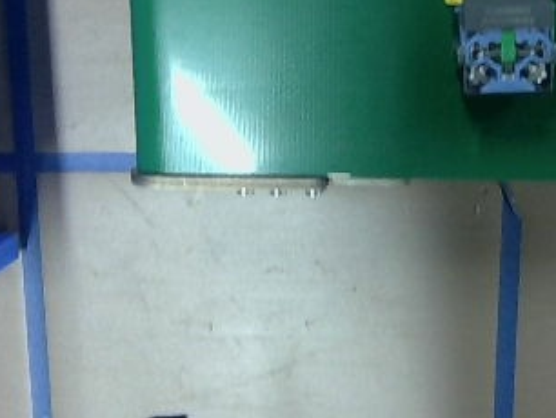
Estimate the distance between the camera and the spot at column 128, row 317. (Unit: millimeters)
449

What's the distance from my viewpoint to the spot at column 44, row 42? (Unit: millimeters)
418

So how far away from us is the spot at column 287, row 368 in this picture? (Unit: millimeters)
445

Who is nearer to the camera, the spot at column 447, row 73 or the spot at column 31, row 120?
spot at column 447, row 73

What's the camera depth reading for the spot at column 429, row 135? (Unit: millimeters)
334

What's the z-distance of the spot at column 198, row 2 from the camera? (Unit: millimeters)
334

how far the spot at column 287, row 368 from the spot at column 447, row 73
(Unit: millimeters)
189

